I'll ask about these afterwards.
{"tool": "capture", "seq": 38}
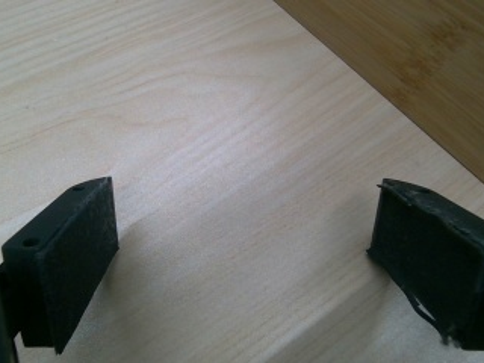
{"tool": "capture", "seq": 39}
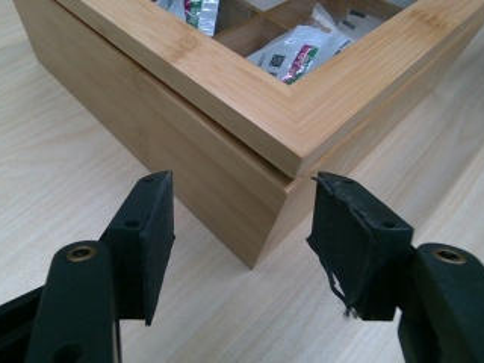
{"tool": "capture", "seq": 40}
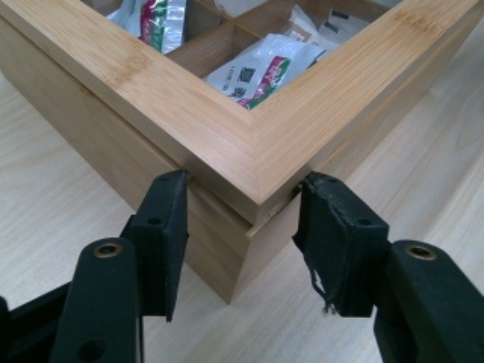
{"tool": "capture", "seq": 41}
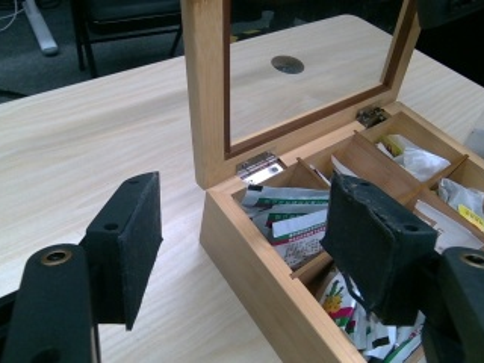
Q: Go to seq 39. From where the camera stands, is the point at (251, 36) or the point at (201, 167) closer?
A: The point at (201, 167)
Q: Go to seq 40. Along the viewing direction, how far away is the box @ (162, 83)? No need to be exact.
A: 9 centimetres
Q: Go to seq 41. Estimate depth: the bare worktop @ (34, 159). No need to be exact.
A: 31 centimetres
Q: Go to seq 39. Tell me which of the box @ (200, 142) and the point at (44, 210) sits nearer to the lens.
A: The box @ (200, 142)
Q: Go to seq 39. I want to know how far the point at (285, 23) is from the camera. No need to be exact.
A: 19 centimetres
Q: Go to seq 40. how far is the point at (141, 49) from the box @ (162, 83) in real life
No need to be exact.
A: 2 centimetres
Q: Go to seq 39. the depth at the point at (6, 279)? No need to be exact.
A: 15 centimetres
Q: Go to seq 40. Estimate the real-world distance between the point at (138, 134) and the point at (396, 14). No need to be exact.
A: 12 centimetres
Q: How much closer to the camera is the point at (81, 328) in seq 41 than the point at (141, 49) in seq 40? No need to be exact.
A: 5 centimetres
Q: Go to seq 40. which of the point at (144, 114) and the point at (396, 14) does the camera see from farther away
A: The point at (396, 14)
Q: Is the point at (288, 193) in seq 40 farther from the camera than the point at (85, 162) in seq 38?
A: No
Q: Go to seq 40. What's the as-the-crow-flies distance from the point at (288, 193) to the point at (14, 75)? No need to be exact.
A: 21 centimetres
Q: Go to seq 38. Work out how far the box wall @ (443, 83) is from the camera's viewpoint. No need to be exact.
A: 11 centimetres
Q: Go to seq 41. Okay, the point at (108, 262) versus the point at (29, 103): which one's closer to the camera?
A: The point at (108, 262)
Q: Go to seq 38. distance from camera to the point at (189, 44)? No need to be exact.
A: 14 centimetres
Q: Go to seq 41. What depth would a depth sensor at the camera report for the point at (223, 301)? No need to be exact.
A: 25 centimetres
